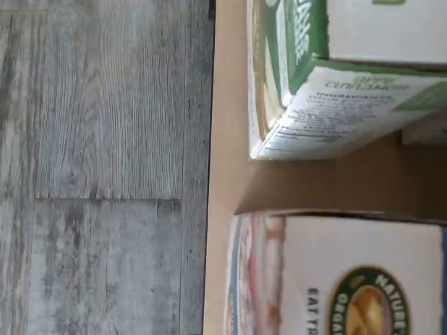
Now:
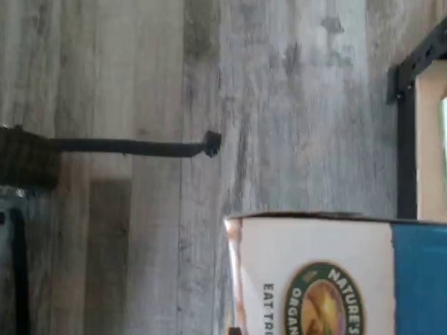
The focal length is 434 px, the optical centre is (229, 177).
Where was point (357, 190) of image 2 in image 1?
[165, 138]
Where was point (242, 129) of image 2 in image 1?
[7, 51]
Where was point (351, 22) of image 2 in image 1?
out of view
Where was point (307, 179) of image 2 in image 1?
[95, 122]
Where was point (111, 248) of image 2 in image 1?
out of view
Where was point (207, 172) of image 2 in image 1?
out of view
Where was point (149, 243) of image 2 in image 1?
out of view
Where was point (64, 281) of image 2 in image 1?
out of view
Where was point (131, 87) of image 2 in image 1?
out of view
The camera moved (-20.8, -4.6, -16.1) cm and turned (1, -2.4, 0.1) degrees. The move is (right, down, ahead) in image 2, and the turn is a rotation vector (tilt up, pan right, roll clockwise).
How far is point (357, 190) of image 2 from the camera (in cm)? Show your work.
Match in image 1: (165, 138)
Lens distortion: small
With the camera's turn undone = (165, 138) rotated by (-1, 2.4, -0.1) degrees = (183, 146)
Disparity in x = 183 - 357 = -174 px
Pixels from centre = 183 - 229 = -46 px
Depth = (focal length · move right - pixels from centre · move ahead) / disparity = (434 · (-20.8) - (-46) · (-16.1)) / (-174) = (-9027.2 - 740.6) / (-174) = -9767.8 / (-174) = 56.1 cm
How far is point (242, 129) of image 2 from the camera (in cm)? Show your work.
Match in image 1: (7, 51)
Lens distortion: small
With the camera's turn undone = (7, 51) rotated by (-1, 2.4, -0.1) degrees = (30, 62)
Disparity in x = 30 - 242 = -212 px
Pixels from centre = 30 - 229 = -199 px
Depth = (focal length · move right - pixels from centre · move ahead) / disparity = (434 · (-20.8) - (-199) · (-16.1)) / (-212) = (-9027.2 - 3203.9) / (-212) = -12231.1 / (-212) = 57.7 cm
